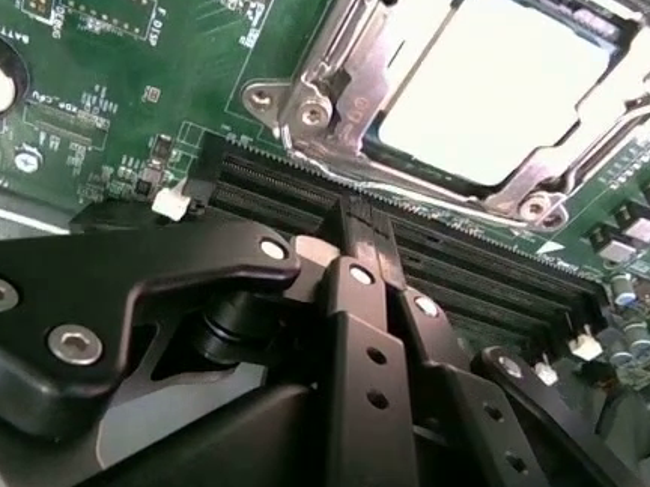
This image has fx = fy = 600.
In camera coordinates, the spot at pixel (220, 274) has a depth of 3.9 inches.
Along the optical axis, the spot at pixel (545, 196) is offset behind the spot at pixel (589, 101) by 0.9 inches.
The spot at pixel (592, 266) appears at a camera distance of 7.8 inches.
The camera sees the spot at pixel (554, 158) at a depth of 6.2 inches.
